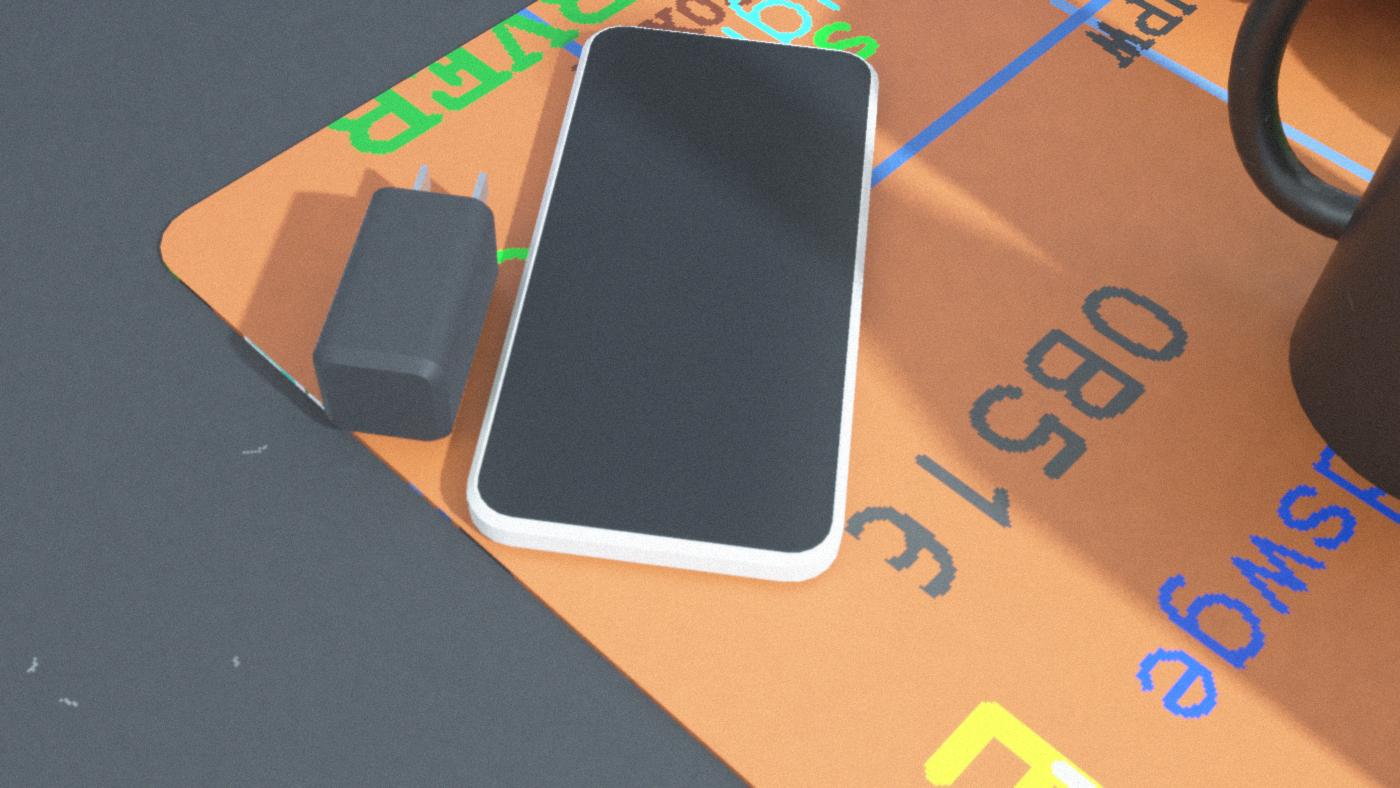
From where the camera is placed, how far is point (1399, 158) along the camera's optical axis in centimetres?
28.4

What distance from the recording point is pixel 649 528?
28.8 centimetres

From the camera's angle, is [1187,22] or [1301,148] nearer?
[1301,148]

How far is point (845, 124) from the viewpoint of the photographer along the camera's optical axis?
35.8cm

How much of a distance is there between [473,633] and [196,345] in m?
0.091

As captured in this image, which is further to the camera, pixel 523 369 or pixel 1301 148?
pixel 1301 148

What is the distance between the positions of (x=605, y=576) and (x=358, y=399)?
0.058 m

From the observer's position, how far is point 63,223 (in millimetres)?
342

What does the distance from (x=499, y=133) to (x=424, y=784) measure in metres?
0.161

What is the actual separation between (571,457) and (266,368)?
7.0 cm

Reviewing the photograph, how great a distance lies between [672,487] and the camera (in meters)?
0.294

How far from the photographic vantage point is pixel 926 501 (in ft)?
0.999

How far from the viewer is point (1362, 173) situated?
36.8 centimetres

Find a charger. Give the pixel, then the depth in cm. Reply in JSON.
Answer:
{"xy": [408, 312], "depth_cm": 29.5}

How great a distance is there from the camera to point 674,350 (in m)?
0.314

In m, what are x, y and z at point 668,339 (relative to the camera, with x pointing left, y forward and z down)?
(0.006, 0.316, -0.011)

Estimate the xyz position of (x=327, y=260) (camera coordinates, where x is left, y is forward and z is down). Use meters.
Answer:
(0.080, 0.336, -0.029)

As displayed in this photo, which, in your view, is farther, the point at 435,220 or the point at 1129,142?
the point at 1129,142
